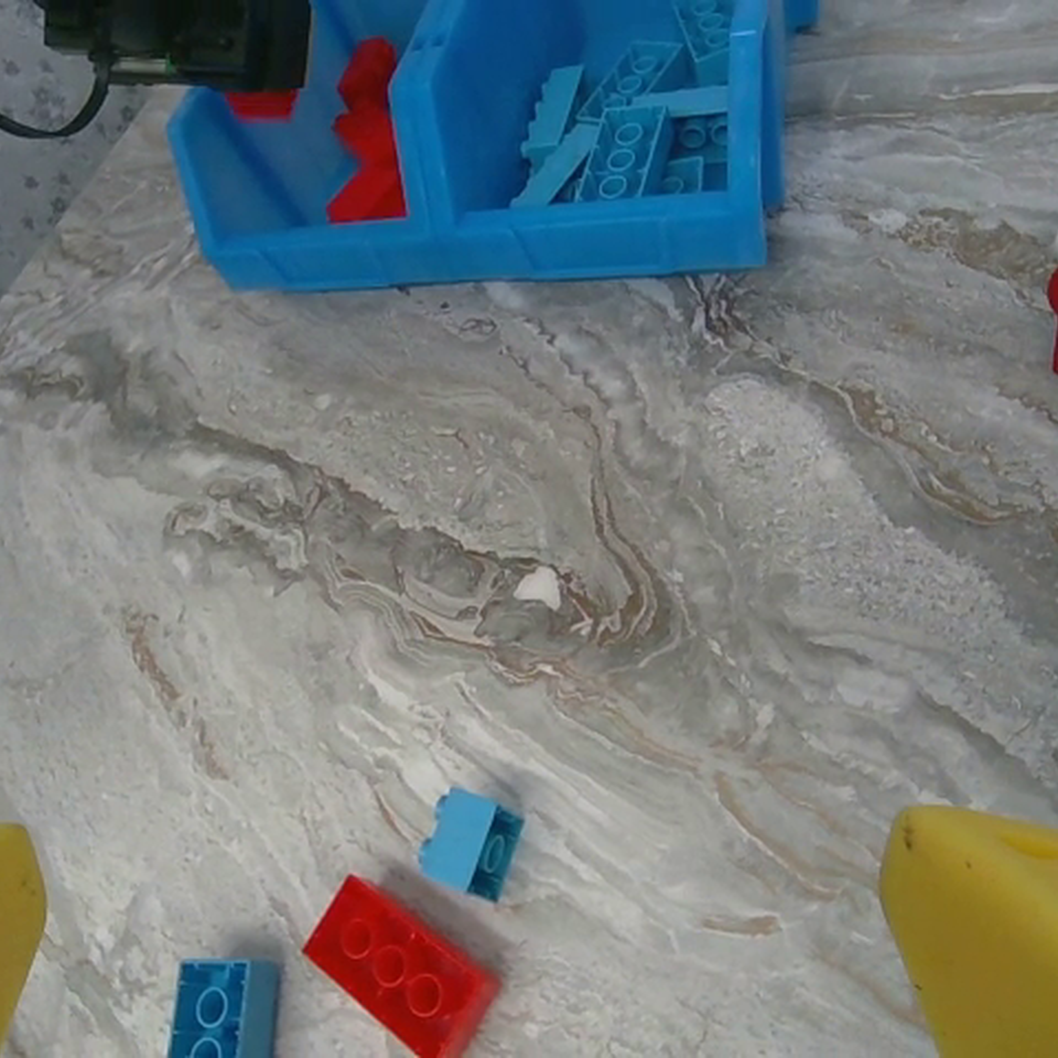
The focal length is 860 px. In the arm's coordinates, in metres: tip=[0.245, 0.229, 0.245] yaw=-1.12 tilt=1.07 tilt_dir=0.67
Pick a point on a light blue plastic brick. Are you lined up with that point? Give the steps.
Light blue plastic brick: at (466, 854)
Going straight down, the gripper lands at: (738, 1008)
Offset right in the image ≈ -0.077 m
Offset up in the image ≈ 0.050 m
Image right, in the arm's axes = (cos(yaw), sin(yaw)) = (cos(-1.12), sin(-1.12)) = (0.436, -0.900)
Image up, in the arm's axes = (-sin(yaw), cos(yaw)) = (0.900, 0.436)
Move = offset right · image right + offset up · image up = -0.077 · (0.436, -0.900) + 0.050 · (0.900, 0.436) = (0.011, 0.091) m
Target = tip + move = (0.245, 0.229) + (0.011, 0.091) = (0.256, 0.320) m
Distance to move = √(0.011² + 0.091²) = 0.092 m
Lined up (within 0.02 m)? 0.092 ≥ 0.02, so no
